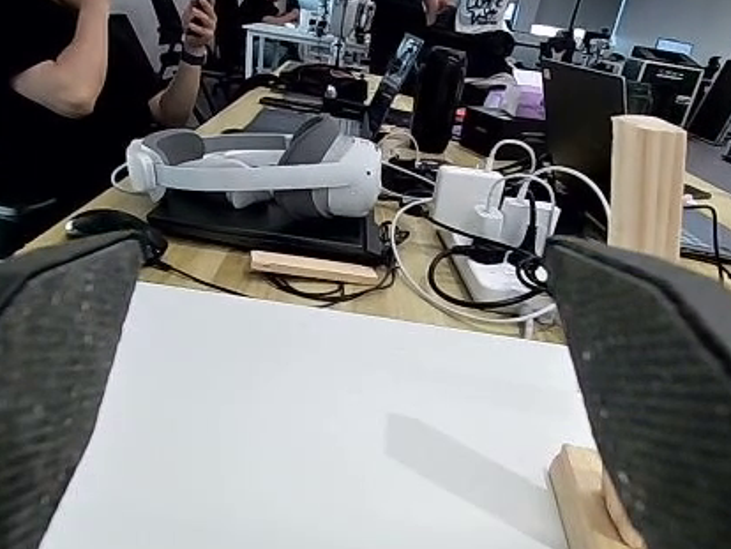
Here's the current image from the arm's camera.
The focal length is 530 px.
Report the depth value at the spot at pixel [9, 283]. around 6.6 cm
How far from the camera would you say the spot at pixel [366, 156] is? around 60.9 cm
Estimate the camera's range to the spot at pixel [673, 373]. around 6.4 cm
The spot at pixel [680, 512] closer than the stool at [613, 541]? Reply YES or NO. YES
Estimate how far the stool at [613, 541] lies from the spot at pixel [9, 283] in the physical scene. around 32.8 cm
